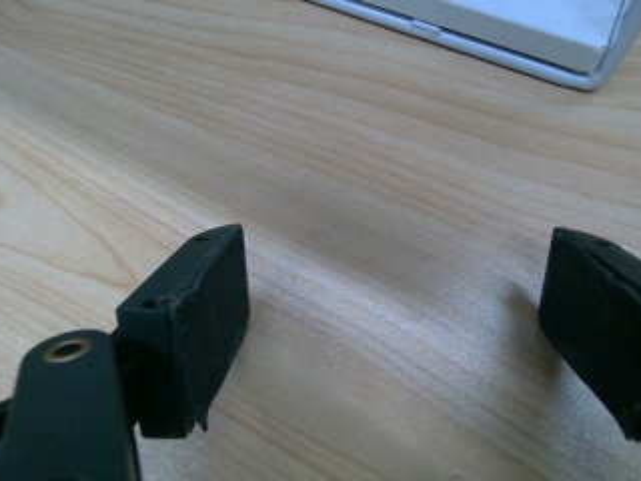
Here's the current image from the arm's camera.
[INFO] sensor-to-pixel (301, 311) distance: 10.8 centimeters.
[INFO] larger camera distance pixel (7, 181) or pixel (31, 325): Pixel (7, 181).
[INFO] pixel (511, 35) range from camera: 13.0 centimeters.
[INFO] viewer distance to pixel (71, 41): 16.1 centimeters.
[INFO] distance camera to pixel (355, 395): 9.8 centimeters.
